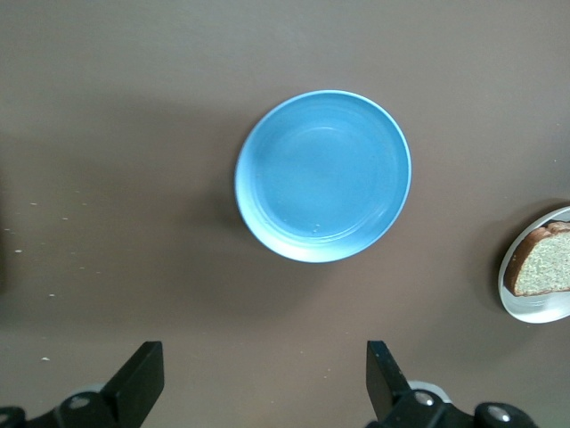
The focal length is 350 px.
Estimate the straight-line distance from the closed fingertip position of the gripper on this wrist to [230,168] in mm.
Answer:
258

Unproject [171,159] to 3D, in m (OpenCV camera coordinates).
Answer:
(-0.126, -0.063, 0.373)

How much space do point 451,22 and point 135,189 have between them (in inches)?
15.12

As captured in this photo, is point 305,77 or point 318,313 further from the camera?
point 318,313

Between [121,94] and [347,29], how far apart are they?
0.776 feet

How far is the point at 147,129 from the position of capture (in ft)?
1.172

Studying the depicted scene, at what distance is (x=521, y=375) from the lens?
2.024 feet

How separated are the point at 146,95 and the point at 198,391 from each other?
1.369ft

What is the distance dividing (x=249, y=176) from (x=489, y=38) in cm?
30.3

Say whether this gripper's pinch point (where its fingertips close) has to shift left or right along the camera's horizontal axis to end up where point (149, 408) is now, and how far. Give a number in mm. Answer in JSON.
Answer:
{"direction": "left", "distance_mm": 44}

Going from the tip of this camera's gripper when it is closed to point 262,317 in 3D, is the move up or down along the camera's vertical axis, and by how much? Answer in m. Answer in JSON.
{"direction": "down", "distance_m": 0.076}

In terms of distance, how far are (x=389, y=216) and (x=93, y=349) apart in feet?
1.382

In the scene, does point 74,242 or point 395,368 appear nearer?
point 395,368

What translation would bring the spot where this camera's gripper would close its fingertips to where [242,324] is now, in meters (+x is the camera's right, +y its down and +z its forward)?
(-0.052, 0.084, 0.310)

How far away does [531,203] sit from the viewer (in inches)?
18.60

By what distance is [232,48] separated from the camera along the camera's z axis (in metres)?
0.340

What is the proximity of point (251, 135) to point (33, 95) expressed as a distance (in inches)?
8.34

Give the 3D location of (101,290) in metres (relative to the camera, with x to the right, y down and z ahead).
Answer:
(-0.229, 0.089, 0.421)

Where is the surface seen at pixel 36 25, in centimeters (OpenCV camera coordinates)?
(-22.6, -17.3, 30.9)

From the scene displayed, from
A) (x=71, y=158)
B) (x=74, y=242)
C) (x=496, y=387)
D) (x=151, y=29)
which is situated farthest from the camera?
(x=496, y=387)

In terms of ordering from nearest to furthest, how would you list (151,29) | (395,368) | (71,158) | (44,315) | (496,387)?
1. (395,368)
2. (151,29)
3. (71,158)
4. (44,315)
5. (496,387)

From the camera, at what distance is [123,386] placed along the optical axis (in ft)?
0.376

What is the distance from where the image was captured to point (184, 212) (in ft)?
1.310

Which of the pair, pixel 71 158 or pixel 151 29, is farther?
pixel 71 158

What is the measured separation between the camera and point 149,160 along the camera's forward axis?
370 millimetres

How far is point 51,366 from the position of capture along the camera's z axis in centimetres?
45.3

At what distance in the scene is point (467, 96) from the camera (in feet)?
1.301
